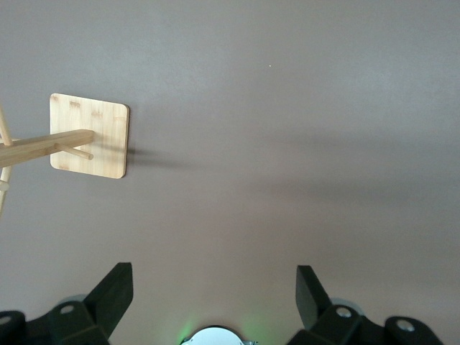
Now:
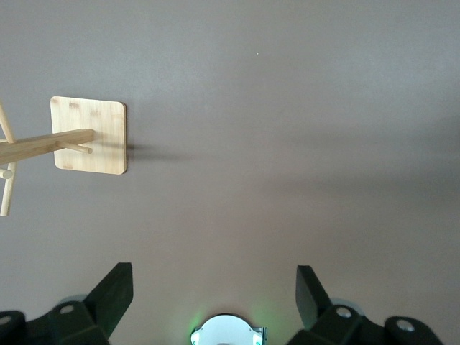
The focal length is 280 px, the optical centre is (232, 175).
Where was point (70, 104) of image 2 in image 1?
[71, 103]
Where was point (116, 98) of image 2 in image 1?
[119, 99]
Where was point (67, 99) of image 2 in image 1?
[68, 97]
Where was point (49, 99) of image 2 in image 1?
[48, 96]
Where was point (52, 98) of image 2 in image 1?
[52, 94]
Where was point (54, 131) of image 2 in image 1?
[52, 130]
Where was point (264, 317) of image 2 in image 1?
[255, 330]
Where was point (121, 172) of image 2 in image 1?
[119, 177]
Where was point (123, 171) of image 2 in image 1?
[122, 175]
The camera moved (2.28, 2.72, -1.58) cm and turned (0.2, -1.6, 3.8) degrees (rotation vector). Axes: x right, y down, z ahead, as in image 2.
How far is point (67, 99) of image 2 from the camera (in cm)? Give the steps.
Match in image 1: (68, 97)
Lens distortion: small
With the camera's turn undone = (68, 97) rotated by (-0.2, 1.6, -3.8) degrees = (74, 110)
Shift in y = 110 - 99 = 11 px
Pixels from centre = 110 - 175 = -65 px
Depth = (focal length * move down - pixels from centre * move ahead) / shift = (280 * 2.72 - (-65) * (-1.58)) / 11 = (761.6 - 102.7) / 11 = 658.9 / 11 = 59.9 cm
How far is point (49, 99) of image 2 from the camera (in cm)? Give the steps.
Match in image 1: (48, 96)
Lens distortion: small
With the camera's turn undone = (48, 96) rotated by (-0.2, 1.6, -3.8) degrees = (54, 110)
Shift in y = 110 - 99 = 11 px
Pixels from centre = 110 - 175 = -65 px
Depth = (focal length * move down - pixels from centre * move ahead) / shift = (280 * 2.72 - (-65) * (-1.58)) / 11 = (761.6 - 102.7) / 11 = 658.9 / 11 = 59.9 cm
